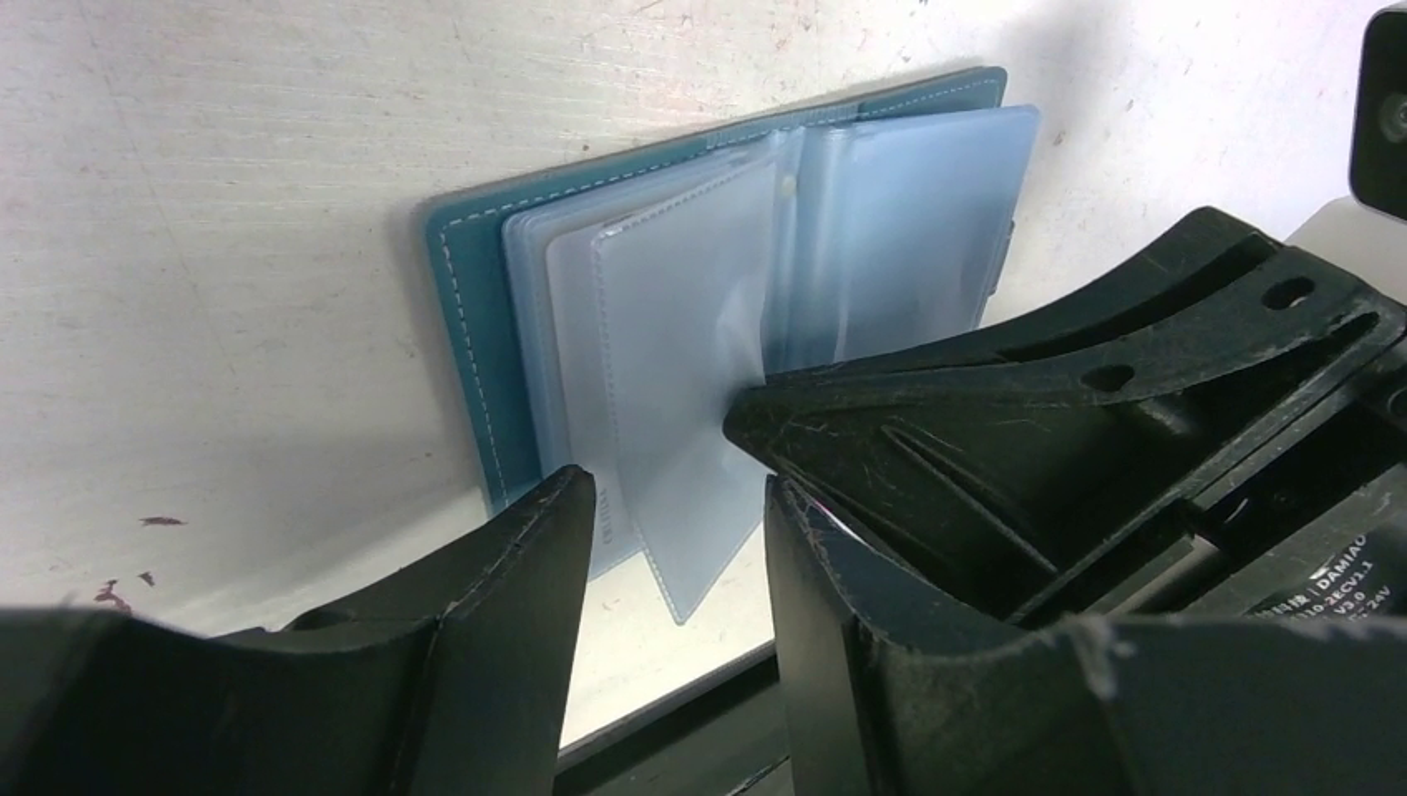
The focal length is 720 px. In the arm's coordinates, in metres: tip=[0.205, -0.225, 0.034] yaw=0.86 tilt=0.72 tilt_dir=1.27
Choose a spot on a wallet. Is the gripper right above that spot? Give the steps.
Wallet: pixel (774, 244)
Going straight down, the gripper lands at: (628, 447)
Error right in the picture ≈ 0.043 m
Error up in the picture ≈ 0.037 m
Picture right, in the arm's axes = (cos(yaw), sin(yaw)) = (cos(0.86), sin(0.86)) = (0.652, 0.758)
Picture up, in the arm's axes = (-sin(yaw), cos(yaw)) = (-0.758, 0.652)
Move = error right × picture right + error up × picture up = 0.043 × (0.652, 0.758) + 0.037 × (-0.758, 0.652) = (0.000, 0.057) m
Target = tip + move = (0.205, -0.225) + (0.000, 0.057) = (0.205, -0.168) m
Distance to move = √(0.000² + 0.057²) = 0.057 m
Lined up (within 0.02 m)? 0.057 ≥ 0.02, so no
